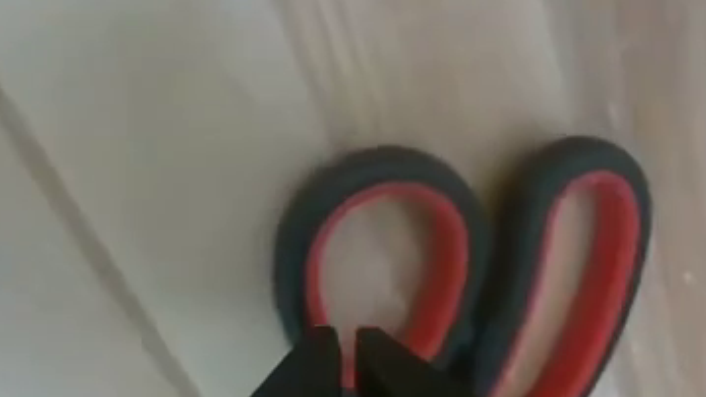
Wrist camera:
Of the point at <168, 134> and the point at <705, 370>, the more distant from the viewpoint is the point at <705, 370>.
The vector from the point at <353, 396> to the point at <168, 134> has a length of 5cm.
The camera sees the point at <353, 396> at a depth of 11cm.
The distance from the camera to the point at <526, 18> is 12cm.
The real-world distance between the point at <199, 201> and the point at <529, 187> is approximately 6cm.
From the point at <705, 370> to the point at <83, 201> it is 14cm.
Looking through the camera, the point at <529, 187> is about 12cm away.
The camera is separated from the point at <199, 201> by 11cm.
